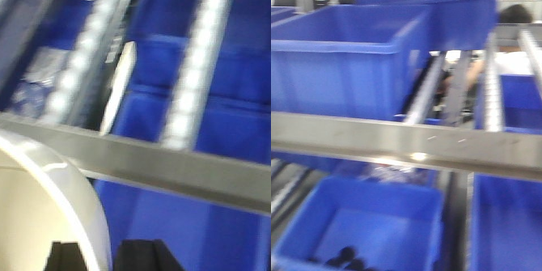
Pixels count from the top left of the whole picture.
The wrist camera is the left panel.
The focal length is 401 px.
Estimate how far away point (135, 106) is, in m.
1.061
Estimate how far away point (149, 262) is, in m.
0.100
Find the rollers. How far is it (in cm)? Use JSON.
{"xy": [198, 60], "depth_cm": 53.1}
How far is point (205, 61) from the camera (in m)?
0.534
